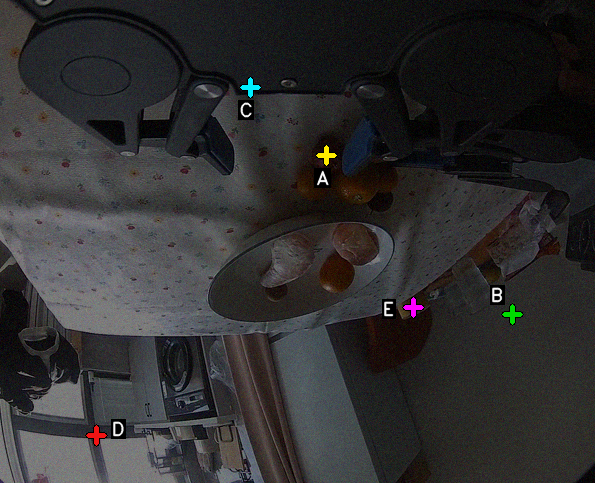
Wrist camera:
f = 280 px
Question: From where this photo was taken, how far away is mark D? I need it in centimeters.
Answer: 150.6 centimeters

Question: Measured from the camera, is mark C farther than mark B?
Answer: no

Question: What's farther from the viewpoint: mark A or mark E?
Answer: mark E

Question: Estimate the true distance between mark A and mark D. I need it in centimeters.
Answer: 282.7 centimeters

